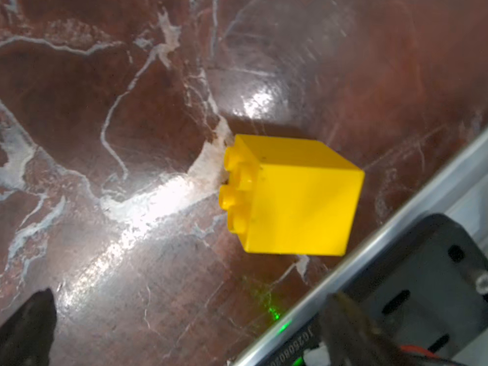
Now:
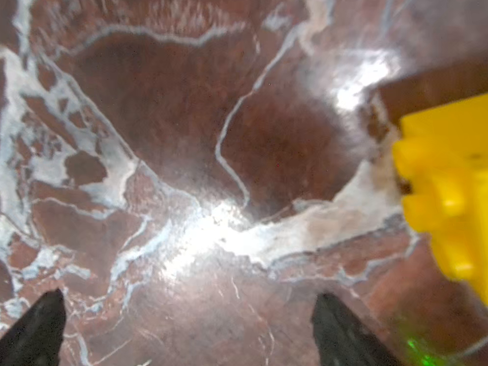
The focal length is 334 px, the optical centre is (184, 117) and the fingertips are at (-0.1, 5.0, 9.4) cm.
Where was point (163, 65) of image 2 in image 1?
[59, 69]
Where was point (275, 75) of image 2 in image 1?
[143, 80]
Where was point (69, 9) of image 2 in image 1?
out of view
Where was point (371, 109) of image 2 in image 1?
[208, 105]
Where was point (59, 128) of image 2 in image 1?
out of view
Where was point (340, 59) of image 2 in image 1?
[186, 70]
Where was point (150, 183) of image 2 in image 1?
[46, 166]
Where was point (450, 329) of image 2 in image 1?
[270, 262]
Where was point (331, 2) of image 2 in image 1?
[178, 32]
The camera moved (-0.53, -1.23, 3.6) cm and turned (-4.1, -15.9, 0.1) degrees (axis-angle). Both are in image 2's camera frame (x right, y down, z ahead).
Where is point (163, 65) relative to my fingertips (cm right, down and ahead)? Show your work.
Match in image 1: (59, 69)
Lens distortion: small
Corrected for the turn = (59, 69) rotated by (4.1, 15.9, -0.1) degrees = (156, 48)
Disparity in y = 48 − 65 = -17 px
Pixels from centre = 48 − 117 = -69 px
Depth = (focal length × move down − pixels from centre × move ahead) ÷ disparity = (334 × (-1.23) − (-69) × 3.6) ÷ (-17) = (-410.82 − (-248.4)) ÷ (-17) = -162.42 ÷ (-17) = 9.6 cm
Right of the camera = (x − centre x) × depth ÷ focal length = (163 − 184) × 9.6 ÷ 334 = -0.6 cm
Down from the camera = (y − centre y) × depth ÷ focal length = (65 − 117) × 9.6 ÷ 334 = -1.5 cm
Offset = (right, down, depth) − fingertips = (-0.6, -1.5, 9.6) − (-0.1, 5.0, 9.4) = (-0.5, -6.5, 0.2) cm
Would closing now pinch that exact spot? no
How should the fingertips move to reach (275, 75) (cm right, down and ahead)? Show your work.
Match in image 1: (143, 80)
Lens distortion: small
Corrected for the turn = (143, 80) rotated by (4.1, 15.9, -0.1) degrees = (236, 55)
Disparity in x = 236 − 275 = -39 px
Pixels from centre = 236 − 184 = 52 px
Depth = (focal length × move right − pixels from centre × move ahead) ÷ disparity = (334 × (-0.53) − 52 × 3.6) ÷ (-39) = (-177.02 − 187.2) ÷ (-39) = -364.22 ÷ (-39) = 9.3 cm
Right of the camera = (x − centre x) × depth ÷ focal length = (275 − 184) × 9.3 ÷ 334 = 2.5 cm
Down from the camera = (y − centre y) × depth ÷ focal length = (75 − 117) × 9.3 ÷ 334 = -1.2 cm
Offset = (right, down, depth) − fingertips = (2.5, -1.2, 9.3) − (-0.1, 5.0, 9.4) = (2.6, -6.2, -0.1) cm
Would closing now pinch that exact spot? no
